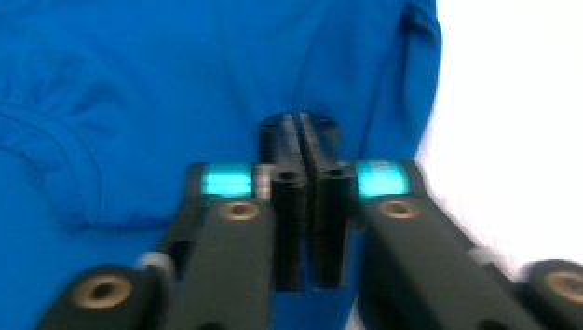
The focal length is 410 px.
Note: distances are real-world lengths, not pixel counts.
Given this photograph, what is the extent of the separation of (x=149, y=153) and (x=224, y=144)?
0.107ft

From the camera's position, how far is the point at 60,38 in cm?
19.1

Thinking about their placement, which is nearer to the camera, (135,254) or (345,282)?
(345,282)

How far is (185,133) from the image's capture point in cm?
14.7

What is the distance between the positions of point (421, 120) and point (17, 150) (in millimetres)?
173

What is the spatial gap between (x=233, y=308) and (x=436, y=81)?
11.1cm

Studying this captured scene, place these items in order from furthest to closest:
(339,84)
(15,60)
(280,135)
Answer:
1. (15,60)
2. (339,84)
3. (280,135)

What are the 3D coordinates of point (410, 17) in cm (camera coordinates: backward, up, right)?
(-13.6, 4.9, 3.9)

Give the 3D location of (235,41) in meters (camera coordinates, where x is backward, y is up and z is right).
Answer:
(-0.159, 0.049, -0.023)

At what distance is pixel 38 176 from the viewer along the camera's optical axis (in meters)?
0.17

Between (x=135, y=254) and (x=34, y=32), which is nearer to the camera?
(x=135, y=254)

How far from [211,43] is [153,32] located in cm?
3.2

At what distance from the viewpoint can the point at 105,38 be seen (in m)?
0.18

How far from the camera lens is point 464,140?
12.7 centimetres

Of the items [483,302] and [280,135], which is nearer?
[483,302]

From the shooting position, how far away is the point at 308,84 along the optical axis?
133 millimetres

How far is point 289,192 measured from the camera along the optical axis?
0.08m

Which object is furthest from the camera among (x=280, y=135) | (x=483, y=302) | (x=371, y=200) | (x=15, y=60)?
(x=15, y=60)

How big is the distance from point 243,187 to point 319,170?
0.02 meters

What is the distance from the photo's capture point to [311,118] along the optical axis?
0.377 ft

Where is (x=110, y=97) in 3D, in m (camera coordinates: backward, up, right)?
(-0.167, 0.029, -0.078)

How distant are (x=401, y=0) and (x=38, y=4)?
18.8 cm

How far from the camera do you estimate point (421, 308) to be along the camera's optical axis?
5.6 centimetres
